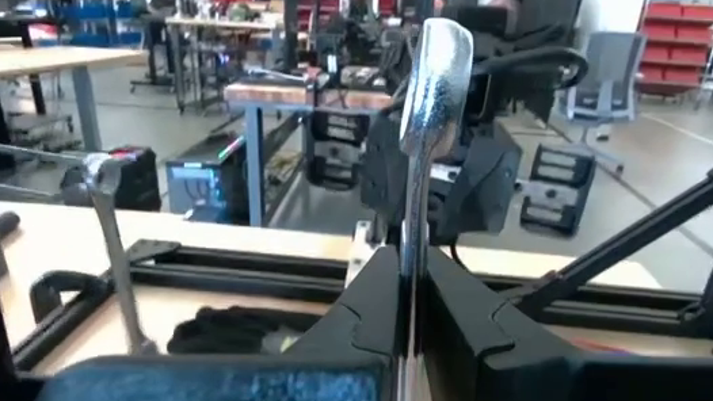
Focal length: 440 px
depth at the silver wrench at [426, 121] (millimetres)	91
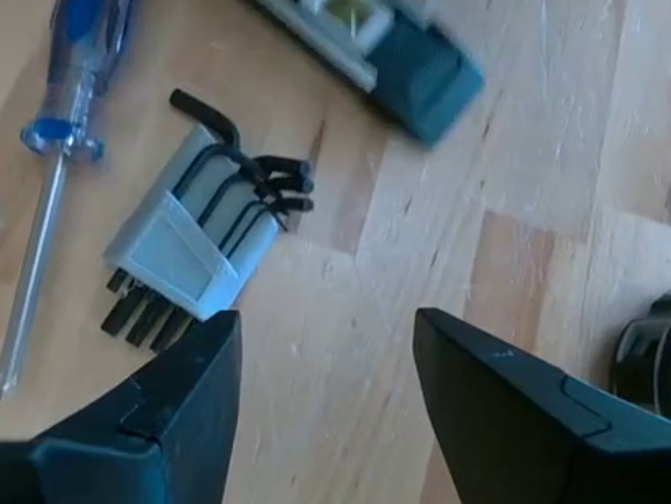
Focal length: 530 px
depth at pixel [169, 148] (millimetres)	182
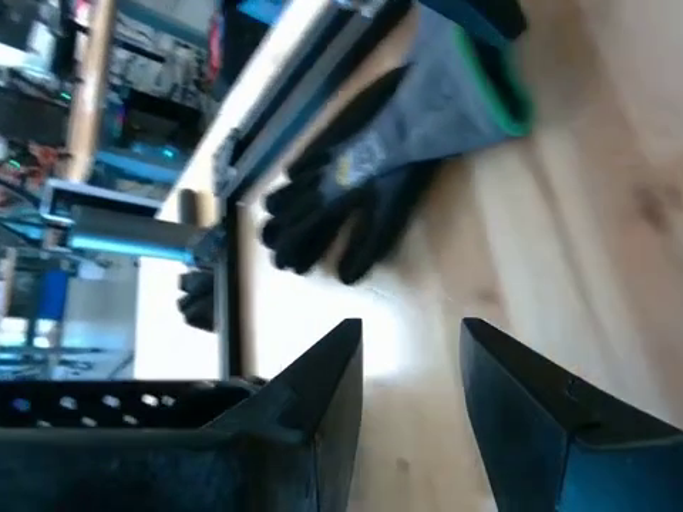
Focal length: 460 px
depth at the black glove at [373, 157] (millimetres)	301
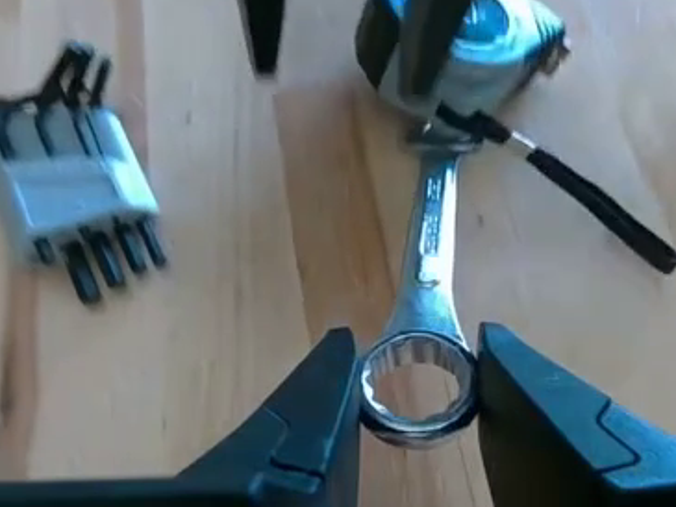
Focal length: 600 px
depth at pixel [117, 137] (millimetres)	195
